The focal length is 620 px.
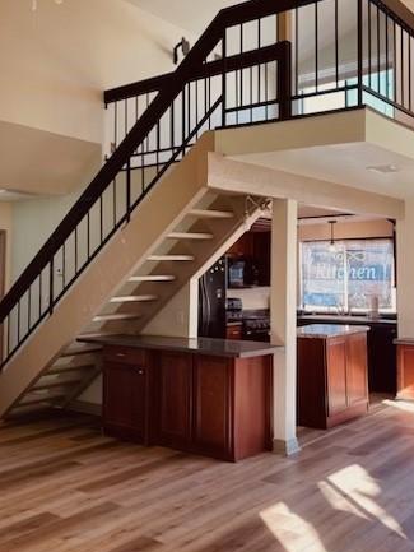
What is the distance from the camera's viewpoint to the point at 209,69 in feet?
17.5

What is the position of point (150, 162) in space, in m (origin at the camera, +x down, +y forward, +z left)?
(-1.35, 7.32, 0.67)

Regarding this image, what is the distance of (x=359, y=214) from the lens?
6.89 meters

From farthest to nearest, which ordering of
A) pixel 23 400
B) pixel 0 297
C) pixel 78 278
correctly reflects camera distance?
pixel 0 297 > pixel 23 400 > pixel 78 278

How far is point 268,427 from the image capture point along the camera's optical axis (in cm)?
557

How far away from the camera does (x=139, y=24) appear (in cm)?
739

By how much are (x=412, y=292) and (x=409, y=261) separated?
0.38 m

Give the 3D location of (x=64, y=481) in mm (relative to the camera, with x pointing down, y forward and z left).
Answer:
(1531, 4728, 1068)

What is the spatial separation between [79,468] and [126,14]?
16.8ft

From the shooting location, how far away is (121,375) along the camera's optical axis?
5.90 meters

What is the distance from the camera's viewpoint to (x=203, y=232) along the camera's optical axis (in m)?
5.79

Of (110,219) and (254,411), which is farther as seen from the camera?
(110,219)

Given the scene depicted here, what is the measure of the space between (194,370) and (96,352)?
1.39 m

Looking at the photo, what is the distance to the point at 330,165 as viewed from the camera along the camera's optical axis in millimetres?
4824

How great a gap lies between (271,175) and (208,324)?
373 cm

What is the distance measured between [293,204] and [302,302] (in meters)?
4.73

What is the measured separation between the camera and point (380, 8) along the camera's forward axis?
4133mm

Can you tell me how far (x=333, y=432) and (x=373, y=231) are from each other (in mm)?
3926

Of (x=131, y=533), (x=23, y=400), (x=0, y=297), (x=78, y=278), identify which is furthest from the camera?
(x=0, y=297)

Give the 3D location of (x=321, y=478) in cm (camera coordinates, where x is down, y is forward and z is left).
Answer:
(154, 483, -87)

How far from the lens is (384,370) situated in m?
8.46

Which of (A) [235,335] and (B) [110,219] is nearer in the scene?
(B) [110,219]

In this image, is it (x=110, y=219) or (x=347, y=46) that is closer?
(x=110, y=219)
